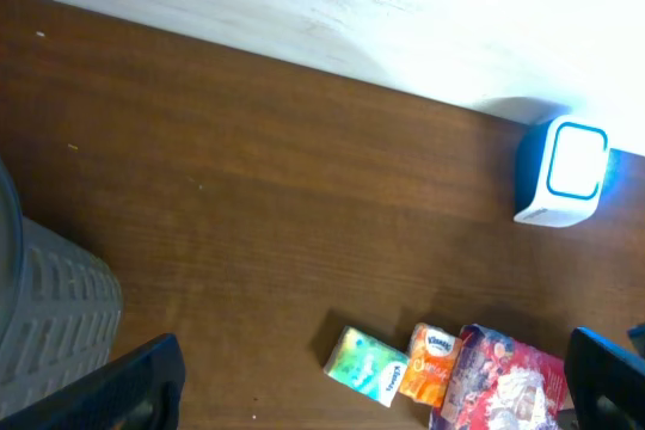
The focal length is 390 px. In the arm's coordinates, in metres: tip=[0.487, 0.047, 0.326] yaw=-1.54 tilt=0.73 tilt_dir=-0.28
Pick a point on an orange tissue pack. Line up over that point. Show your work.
Orange tissue pack: at (436, 346)
Going straight down, the gripper lands at: (291, 316)
Error right in the picture ≈ 0.155 m
Error up in the picture ≈ -0.031 m
Picture right, in the arm's axes = (cos(yaw), sin(yaw)) = (cos(-1.54), sin(-1.54)) = (0.031, -1.000)
Picture up, in the arm's axes = (-sin(yaw), cos(yaw)) = (1.000, 0.031)
Move = error right × picture right + error up × picture up = 0.155 × (0.031, -1.000) + (-0.031) × (1.000, 0.031) = (-0.026, -0.156) m
New position = tip + move = (0.487, 0.047) + (-0.026, -0.156) = (0.461, -0.109) m
Distance to move = √((-0.026)² + (-0.156)²) = 0.158 m
Lined up before moving (within 0.02 m)? 0.158 ≥ 0.02, so no
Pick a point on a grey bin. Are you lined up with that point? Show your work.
Grey bin: at (56, 286)
Going straight down, the gripper lands at: (291, 316)
Error right in the picture ≈ -0.144 m
Error up in the picture ≈ 0.020 m
Picture right, in the arm's axes = (cos(yaw), sin(yaw)) = (cos(-1.54), sin(-1.54)) = (0.031, -1.000)
Picture up, in the arm's axes = (-sin(yaw), cos(yaw)) = (1.000, 0.031)
Move = error right × picture right + error up × picture up = -0.144 × (0.031, -1.000) + 0.020 × (1.000, 0.031) = (0.016, 0.145) m
New position = tip + move = (0.487, 0.047) + (0.016, 0.145) = (0.503, 0.192) m
Distance to move = √(0.016² + 0.145²) = 0.146 m
Lined up (within 0.02 m)? 0.146 ≥ 0.02, so no
